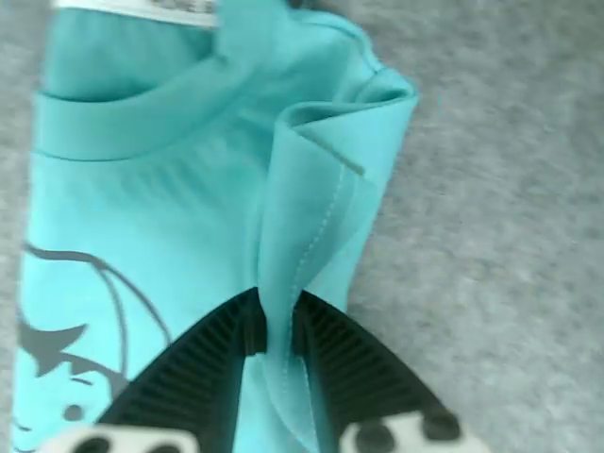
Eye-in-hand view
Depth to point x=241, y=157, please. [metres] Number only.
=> 0.150
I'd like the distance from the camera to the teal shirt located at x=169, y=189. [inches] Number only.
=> 6.1
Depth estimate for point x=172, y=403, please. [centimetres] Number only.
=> 8.6
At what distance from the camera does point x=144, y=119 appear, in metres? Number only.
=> 0.146
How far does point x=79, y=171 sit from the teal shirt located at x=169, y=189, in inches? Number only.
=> 1.3
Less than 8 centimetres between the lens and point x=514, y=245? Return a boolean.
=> false
